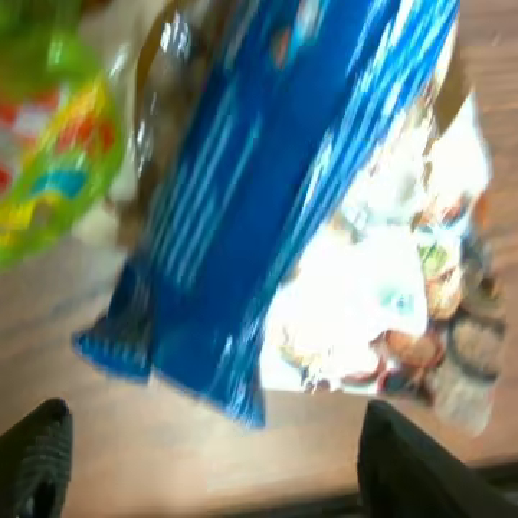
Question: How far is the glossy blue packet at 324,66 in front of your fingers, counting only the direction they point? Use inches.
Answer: 1.0 inches or so.

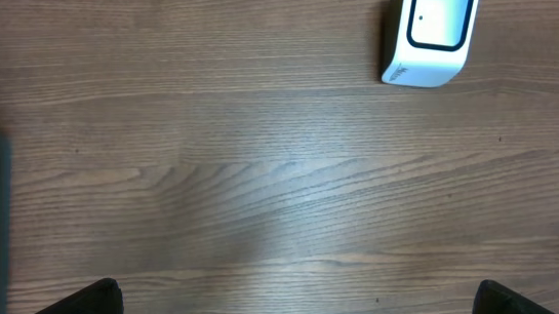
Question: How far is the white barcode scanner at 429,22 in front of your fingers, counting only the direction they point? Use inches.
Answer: 13.7 inches or so.

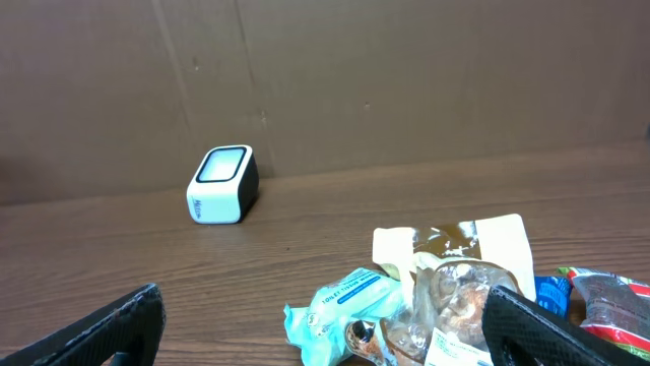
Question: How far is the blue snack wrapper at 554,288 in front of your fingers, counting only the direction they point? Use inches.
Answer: 5.4 inches or so.

